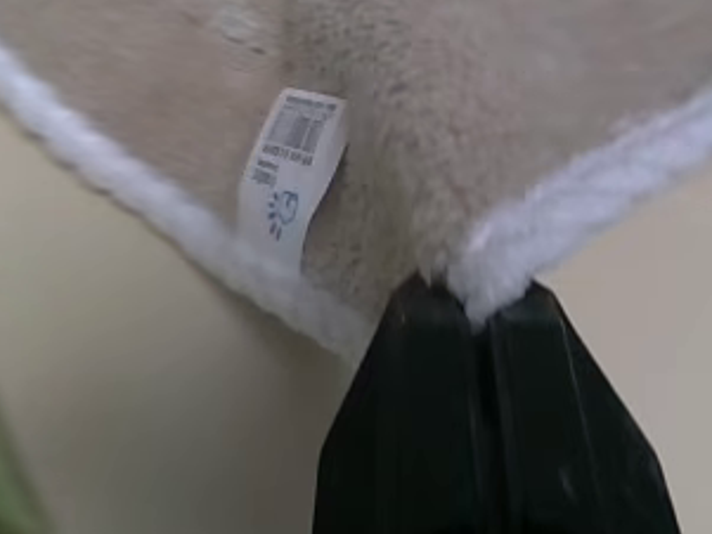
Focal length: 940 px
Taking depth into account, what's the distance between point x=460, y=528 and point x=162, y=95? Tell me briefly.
12 centimeters or so.
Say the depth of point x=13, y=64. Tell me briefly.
About 19 centimeters from the camera.
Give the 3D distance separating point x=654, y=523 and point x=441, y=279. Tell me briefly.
Somewhere around 4 centimeters.
